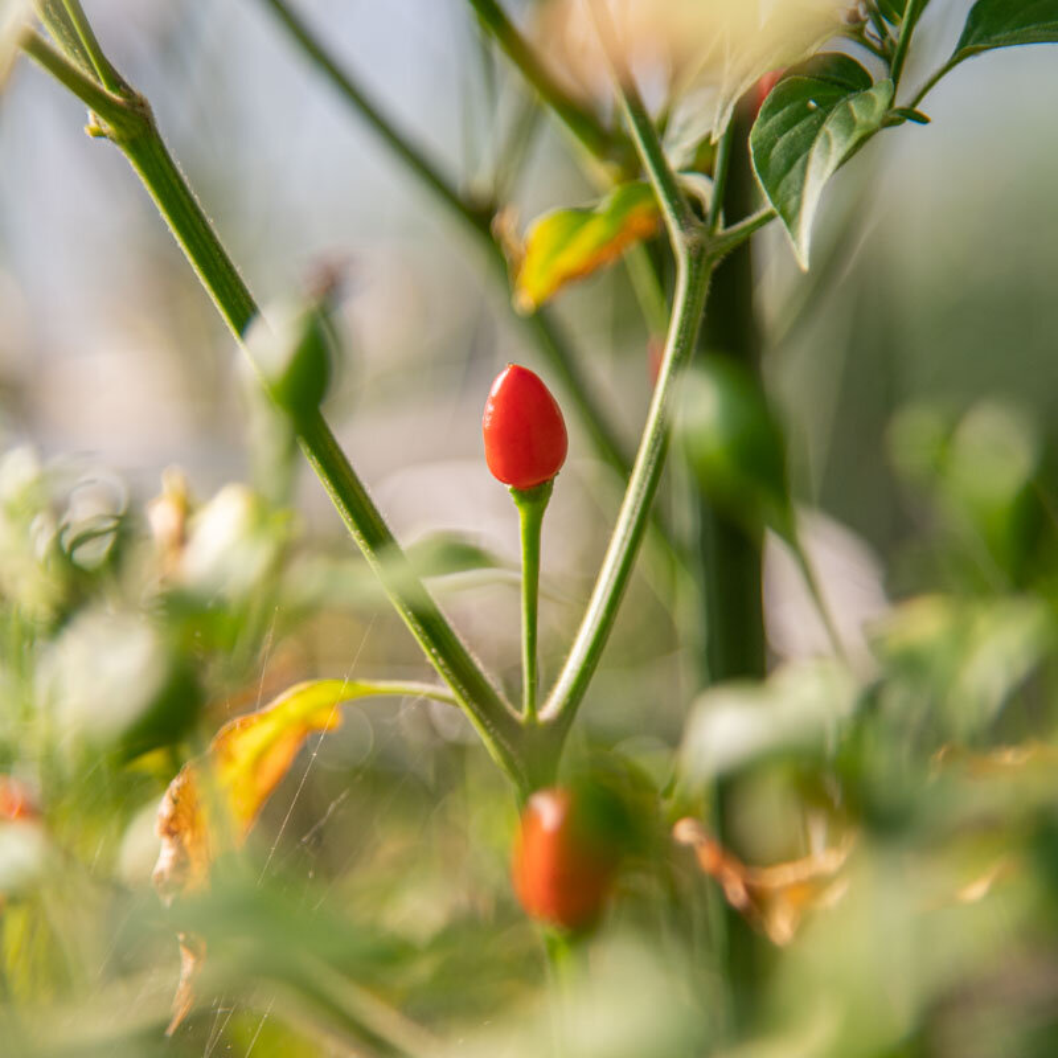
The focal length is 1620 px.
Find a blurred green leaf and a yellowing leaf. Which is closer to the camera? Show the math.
Blurred green leaf: pixel (813, 136), depth ~ 12.1 cm
Yellowing leaf: pixel (241, 791), depth ~ 14.6 cm
Compare the depths: 12.1 < 14.6
Answer: blurred green leaf
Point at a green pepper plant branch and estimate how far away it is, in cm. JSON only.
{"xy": [312, 429], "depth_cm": 12.6}
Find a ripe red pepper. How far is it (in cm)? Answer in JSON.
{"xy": [561, 861], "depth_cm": 11.5}
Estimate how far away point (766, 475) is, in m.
0.140
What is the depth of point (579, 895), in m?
0.117
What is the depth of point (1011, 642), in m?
0.162
